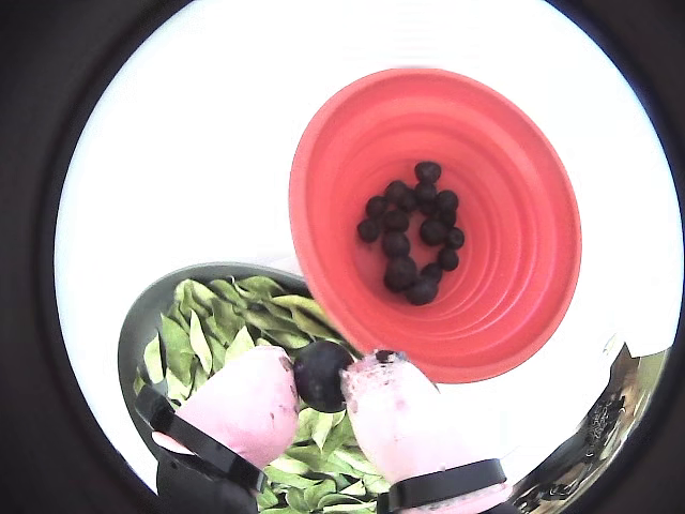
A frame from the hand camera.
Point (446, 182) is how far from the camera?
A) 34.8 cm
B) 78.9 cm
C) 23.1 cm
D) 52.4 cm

C

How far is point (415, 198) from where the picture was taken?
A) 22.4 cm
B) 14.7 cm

A

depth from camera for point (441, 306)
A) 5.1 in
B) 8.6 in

B

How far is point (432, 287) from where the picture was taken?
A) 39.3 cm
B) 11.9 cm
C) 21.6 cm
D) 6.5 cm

C

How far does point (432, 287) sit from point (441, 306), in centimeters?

1.4 cm

